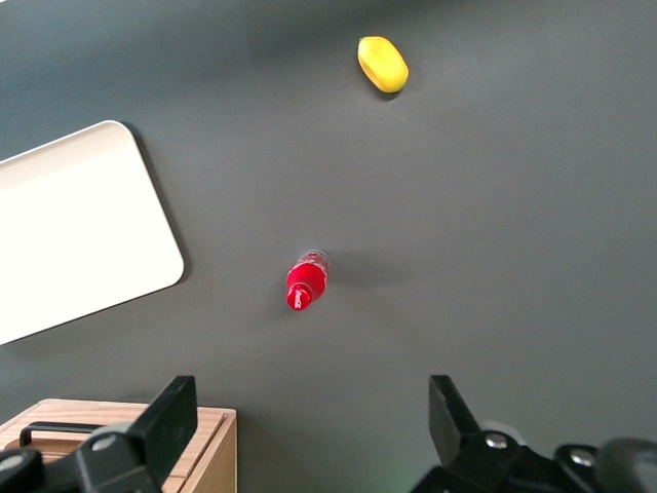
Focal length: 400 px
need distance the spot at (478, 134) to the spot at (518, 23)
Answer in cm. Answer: Roughly 16.3cm.
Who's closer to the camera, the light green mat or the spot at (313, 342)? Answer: I can't see the light green mat here.
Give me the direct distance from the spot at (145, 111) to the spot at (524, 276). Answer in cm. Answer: ~63.3cm
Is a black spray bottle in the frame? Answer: no
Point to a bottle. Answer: (307, 281)
